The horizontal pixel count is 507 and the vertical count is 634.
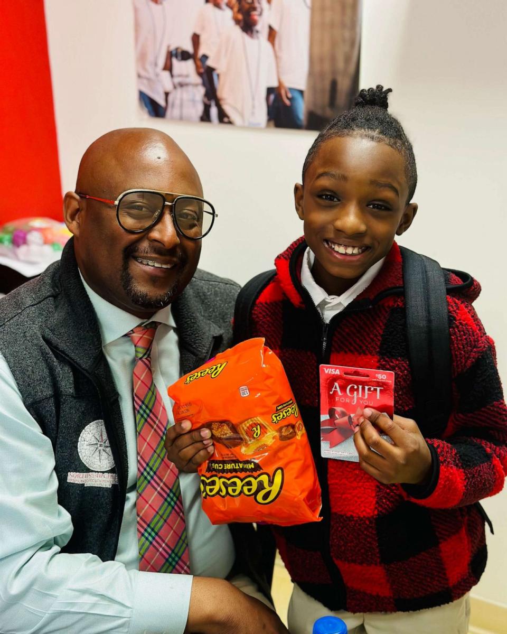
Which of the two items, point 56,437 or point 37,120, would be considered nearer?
point 56,437

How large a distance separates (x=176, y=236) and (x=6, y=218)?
1.33 m

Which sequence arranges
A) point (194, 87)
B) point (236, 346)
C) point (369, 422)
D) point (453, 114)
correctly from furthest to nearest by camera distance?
point (194, 87), point (453, 114), point (236, 346), point (369, 422)

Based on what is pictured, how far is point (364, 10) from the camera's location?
1.68 meters

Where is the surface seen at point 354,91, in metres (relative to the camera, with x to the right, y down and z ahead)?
(0.30, -0.68, 1.75)

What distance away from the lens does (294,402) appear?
1131 millimetres

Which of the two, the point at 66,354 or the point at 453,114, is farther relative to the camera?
the point at 453,114

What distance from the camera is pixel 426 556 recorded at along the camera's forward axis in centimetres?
117

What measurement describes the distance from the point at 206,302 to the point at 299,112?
74 centimetres

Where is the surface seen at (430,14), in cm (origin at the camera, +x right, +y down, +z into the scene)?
(49, -85, 162)

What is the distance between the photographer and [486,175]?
5.48 ft

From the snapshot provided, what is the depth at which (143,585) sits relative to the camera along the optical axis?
3.84 feet

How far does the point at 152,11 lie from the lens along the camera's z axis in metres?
1.98

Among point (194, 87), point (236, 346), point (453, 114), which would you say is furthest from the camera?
point (194, 87)

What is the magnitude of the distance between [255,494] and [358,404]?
269mm

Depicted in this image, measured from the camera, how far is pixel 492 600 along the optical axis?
202 cm

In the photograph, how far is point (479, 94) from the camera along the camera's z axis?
5.28 feet

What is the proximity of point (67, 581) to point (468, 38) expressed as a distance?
1.66 meters

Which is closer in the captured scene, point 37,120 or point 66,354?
point 66,354

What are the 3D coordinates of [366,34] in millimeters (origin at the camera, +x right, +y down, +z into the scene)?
(333, -829, 1701)

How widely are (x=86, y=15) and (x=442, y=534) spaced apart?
2105 mm

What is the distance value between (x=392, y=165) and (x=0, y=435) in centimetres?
89

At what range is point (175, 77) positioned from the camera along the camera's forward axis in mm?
2004
